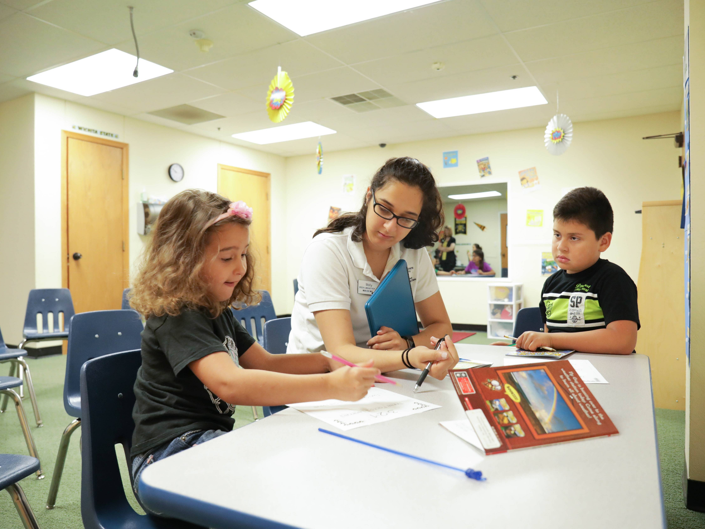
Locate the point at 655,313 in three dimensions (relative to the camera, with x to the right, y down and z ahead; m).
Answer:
(2.02, 0.33, 3.19)

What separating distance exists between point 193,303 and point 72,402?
4.08 ft

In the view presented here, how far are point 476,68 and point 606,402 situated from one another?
3.79m

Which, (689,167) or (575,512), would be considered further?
(689,167)

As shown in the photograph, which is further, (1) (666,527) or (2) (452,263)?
(2) (452,263)

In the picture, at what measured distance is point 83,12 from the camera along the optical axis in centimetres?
330

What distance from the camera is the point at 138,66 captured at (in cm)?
424

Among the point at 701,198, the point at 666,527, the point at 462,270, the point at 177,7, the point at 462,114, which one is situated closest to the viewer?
the point at 666,527

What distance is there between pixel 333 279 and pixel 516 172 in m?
5.44

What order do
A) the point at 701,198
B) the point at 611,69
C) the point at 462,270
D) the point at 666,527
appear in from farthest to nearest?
1. the point at 462,270
2. the point at 611,69
3. the point at 701,198
4. the point at 666,527

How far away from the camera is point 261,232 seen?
24.5 feet

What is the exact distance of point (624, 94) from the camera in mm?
4831

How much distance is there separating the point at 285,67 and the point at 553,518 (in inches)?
167

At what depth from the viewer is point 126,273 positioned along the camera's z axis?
18.5ft

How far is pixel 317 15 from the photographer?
3.35 metres

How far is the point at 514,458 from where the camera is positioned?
2.39 ft

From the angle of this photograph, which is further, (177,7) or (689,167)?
(177,7)

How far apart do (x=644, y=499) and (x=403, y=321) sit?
89 centimetres

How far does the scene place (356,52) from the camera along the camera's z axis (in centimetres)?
389

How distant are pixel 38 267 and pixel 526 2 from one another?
16.2ft

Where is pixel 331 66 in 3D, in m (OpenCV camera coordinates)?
(-0.17, -1.70, 4.18)

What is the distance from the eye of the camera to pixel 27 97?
4.96m

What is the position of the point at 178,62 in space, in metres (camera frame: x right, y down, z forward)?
(-1.45, -1.69, 4.11)
